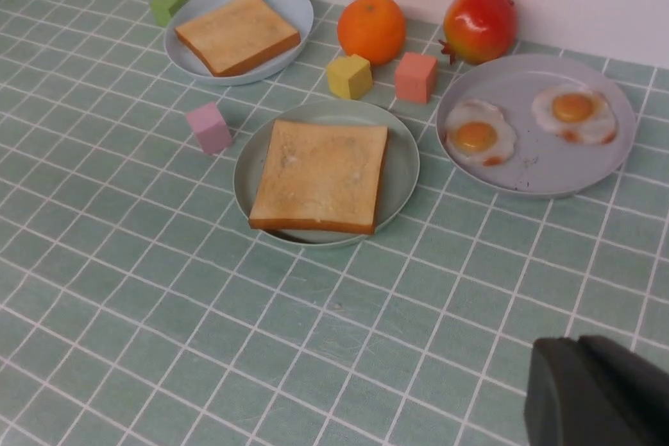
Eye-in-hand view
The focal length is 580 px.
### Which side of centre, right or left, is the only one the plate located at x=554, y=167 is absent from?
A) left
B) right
A

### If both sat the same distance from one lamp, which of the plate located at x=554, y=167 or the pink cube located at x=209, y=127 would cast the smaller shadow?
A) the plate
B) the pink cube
B

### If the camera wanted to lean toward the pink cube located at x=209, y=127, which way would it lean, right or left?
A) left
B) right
A

